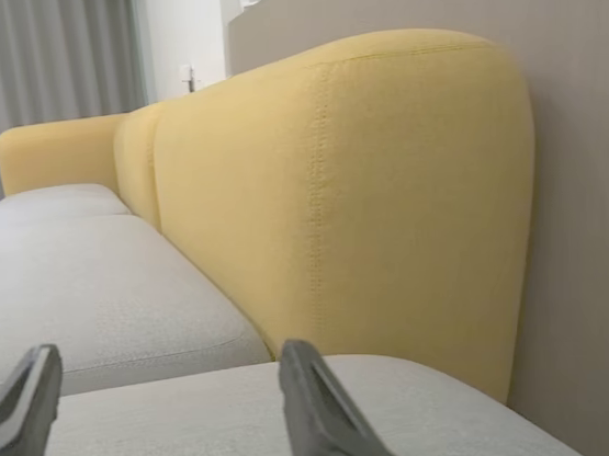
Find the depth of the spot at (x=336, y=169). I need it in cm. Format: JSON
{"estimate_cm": 67.3}
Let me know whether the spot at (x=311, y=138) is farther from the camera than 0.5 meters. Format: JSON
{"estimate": true}
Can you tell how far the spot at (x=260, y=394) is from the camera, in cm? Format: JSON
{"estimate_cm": 45.6}
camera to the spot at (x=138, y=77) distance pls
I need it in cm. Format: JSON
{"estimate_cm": 371.0}
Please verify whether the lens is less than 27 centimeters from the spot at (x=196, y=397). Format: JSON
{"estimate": false}
